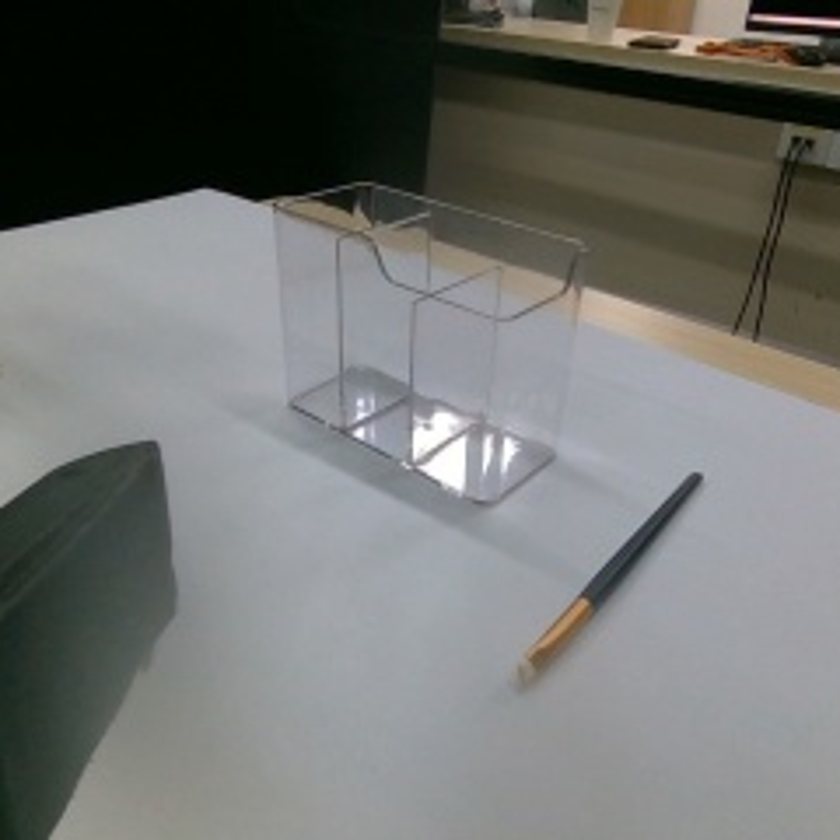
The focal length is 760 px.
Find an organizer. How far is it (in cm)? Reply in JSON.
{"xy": [456, 344], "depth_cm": 28.8}
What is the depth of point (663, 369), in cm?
43.7
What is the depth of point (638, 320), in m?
0.547
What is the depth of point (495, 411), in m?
0.295
